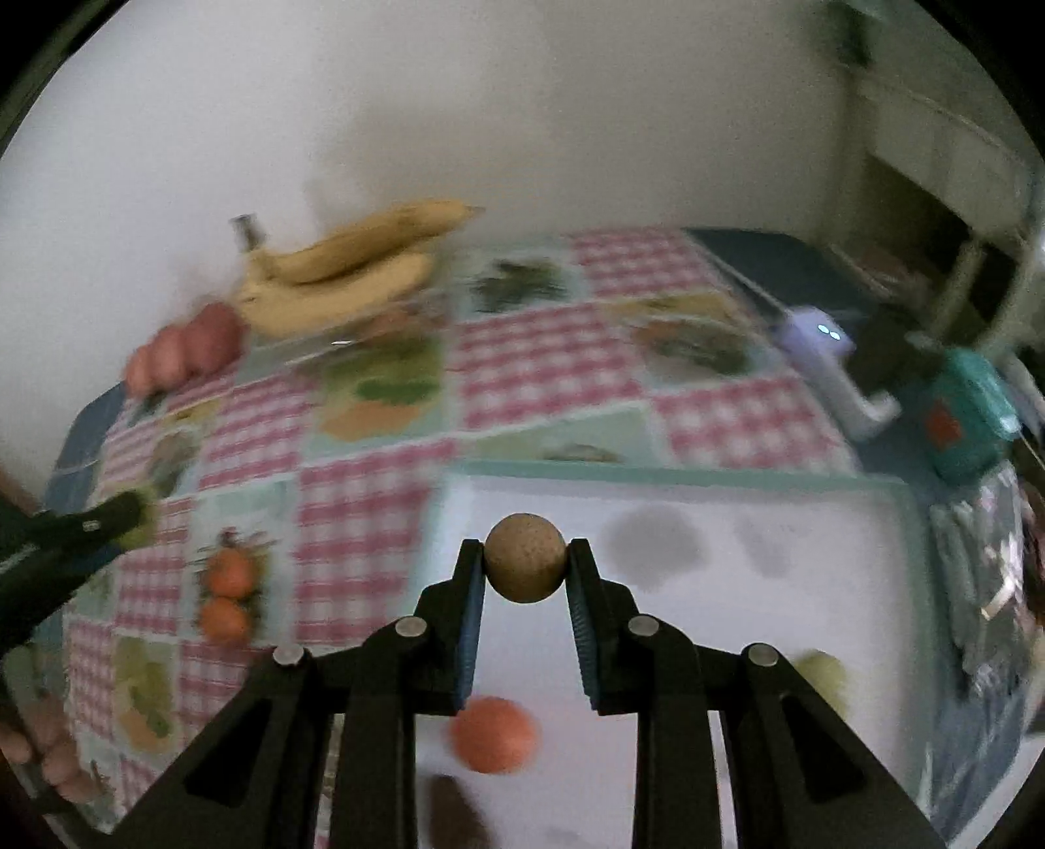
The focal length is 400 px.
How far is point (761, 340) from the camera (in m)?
0.278
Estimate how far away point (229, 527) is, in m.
0.242
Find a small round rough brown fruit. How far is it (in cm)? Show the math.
Location: (524, 565)
Opposite edges: (523, 512), (528, 603)
Apparent size = √((528 - 523)² + (603 - 512)²) = 91 px
True size ≈ 2.7 cm
Depth = focal length × true size / apparent size = 400 × 2.7 / 91 = 11.9 cm
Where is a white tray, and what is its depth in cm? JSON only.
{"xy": [771, 588], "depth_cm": 18.1}
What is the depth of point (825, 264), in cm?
35.2
